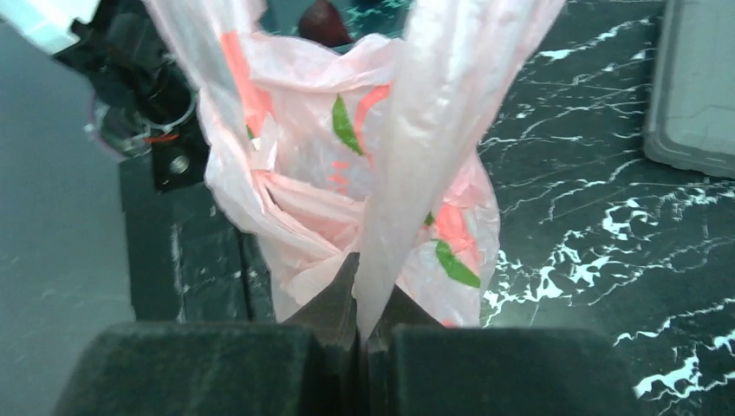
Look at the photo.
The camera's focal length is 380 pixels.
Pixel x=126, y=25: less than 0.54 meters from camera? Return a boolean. true
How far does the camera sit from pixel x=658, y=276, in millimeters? 321 millimeters from the camera.
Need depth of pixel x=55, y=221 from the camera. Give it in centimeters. 42.0 centimeters.
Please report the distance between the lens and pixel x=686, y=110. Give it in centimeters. That's 31.3 centimeters.
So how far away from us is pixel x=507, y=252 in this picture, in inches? I'd estimate 13.5 inches.
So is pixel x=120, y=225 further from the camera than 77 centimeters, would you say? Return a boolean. false
